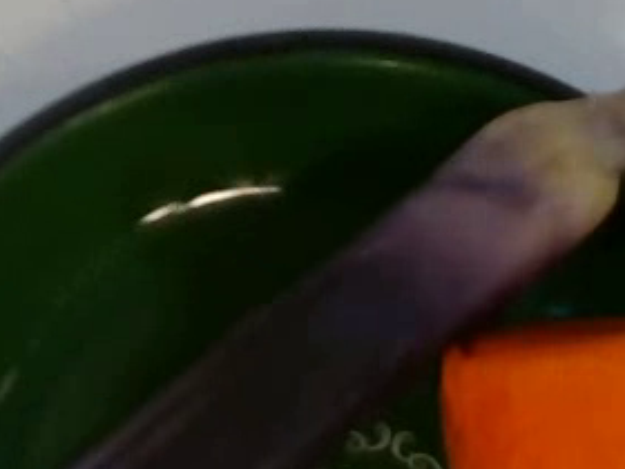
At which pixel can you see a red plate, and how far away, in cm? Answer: not in frame
Where in the image do you see an orange block, and how far from the camera (in cm)? Answer: (599, 452), 24 cm
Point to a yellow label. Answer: no yellow label in view
The purple eggplant near (268, 405) is how far from the camera, in cm? Round it. Number only. Answer: 26
